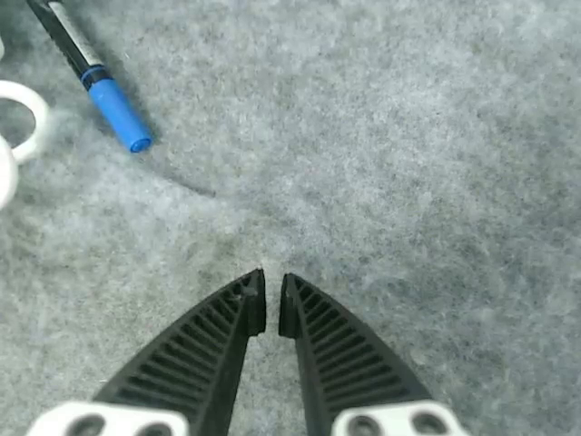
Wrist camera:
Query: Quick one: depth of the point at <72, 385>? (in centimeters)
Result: Estimated at 13.8 centimeters.
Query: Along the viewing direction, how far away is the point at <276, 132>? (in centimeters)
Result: Its depth is about 14.6 centimeters.
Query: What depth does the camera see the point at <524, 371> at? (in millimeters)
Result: I'd estimate 134 millimeters.
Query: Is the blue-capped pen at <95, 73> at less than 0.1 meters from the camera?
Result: No
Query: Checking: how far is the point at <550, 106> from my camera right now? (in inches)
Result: Around 5.7 inches.
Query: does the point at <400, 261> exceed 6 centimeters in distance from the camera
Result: Yes
